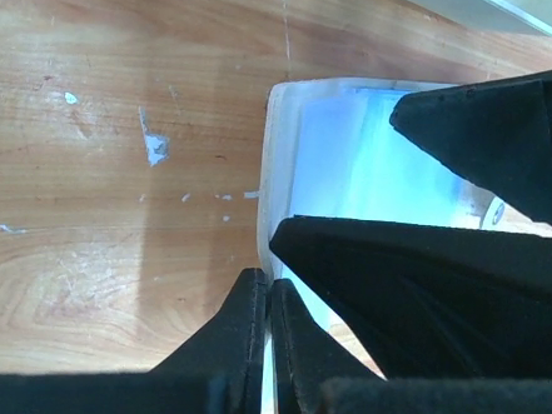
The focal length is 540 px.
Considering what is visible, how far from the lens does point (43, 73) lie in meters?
0.142

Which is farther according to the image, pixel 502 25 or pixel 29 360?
pixel 502 25

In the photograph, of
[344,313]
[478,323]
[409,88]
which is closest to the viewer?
[478,323]

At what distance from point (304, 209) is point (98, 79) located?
68 mm

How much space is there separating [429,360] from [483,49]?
0.554 ft

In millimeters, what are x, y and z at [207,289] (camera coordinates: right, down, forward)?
(-25, 30, 194)

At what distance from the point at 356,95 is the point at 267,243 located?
59 mm

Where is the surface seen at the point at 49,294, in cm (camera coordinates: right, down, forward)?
(-6.8, 2.6, 16.1)

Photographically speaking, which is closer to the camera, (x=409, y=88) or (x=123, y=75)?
(x=123, y=75)

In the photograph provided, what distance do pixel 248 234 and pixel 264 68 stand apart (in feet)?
0.193

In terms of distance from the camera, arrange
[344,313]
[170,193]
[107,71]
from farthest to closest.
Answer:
[170,193], [107,71], [344,313]

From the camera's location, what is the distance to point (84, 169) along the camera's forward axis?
0.156 metres

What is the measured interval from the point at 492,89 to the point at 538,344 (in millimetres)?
83

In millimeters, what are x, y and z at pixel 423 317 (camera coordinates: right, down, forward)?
(31, 23, 113)

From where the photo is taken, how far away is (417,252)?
0.106 meters

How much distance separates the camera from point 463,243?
0.103 metres

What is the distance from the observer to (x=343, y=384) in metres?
0.035

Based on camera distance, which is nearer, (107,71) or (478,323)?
(478,323)

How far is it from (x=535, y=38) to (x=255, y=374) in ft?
0.792

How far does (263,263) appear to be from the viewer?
0.148m

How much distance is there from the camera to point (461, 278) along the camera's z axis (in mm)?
103

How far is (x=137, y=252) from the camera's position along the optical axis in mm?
173

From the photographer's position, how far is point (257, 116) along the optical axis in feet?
0.602
